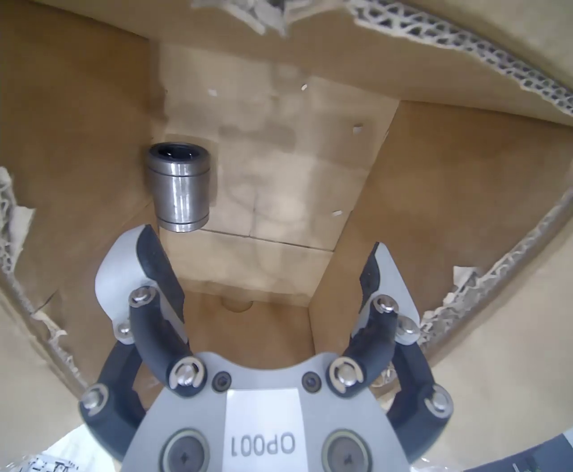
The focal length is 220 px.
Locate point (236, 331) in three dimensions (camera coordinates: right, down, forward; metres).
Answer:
(-0.049, 0.134, 0.286)

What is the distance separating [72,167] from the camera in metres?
0.114

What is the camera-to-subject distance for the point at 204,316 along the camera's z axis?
0.967 ft

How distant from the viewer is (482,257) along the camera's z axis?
0.099 m

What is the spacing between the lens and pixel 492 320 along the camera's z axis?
9.7cm

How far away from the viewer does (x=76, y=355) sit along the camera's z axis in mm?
145

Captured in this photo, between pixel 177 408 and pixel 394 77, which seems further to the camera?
pixel 394 77

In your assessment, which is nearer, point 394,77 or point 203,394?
point 203,394

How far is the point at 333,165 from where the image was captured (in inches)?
8.50

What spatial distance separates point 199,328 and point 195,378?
250 millimetres

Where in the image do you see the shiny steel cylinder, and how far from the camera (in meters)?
(180, 191), 0.178 meters

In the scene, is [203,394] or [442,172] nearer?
[203,394]

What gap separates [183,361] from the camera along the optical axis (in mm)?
61

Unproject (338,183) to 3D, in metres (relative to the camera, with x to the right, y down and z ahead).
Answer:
(0.070, -0.052, 0.227)

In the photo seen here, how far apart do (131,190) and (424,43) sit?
0.209 m

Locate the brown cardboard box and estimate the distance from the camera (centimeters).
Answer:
(448, 179), 12.6 centimeters

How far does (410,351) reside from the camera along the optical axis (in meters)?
0.078

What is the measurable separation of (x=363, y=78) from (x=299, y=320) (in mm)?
296

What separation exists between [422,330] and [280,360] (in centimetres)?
19.4
